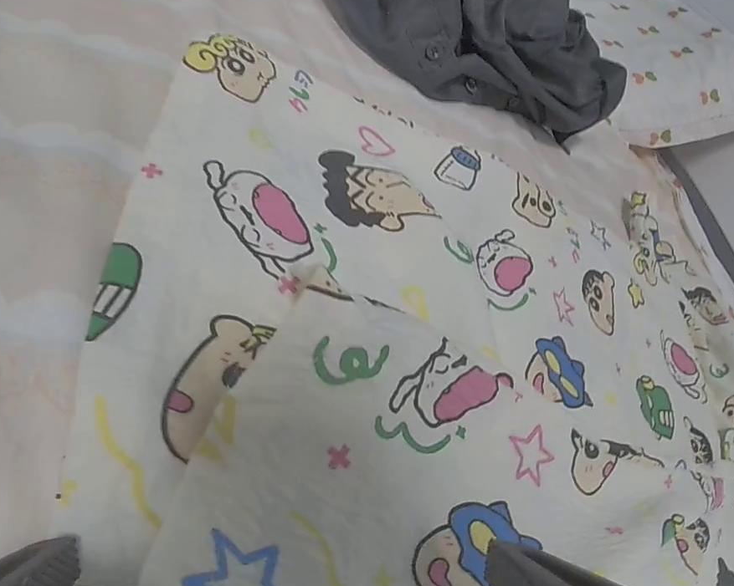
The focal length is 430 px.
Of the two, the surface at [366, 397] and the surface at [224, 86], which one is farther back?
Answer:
The surface at [224, 86]
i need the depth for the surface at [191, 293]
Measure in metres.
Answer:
~0.131 m
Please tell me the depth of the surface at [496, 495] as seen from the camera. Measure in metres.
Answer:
~0.149 m
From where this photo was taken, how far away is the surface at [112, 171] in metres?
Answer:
~0.142 m
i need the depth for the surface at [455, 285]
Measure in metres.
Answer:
~0.197 m
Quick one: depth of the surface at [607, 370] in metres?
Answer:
~0.252 m
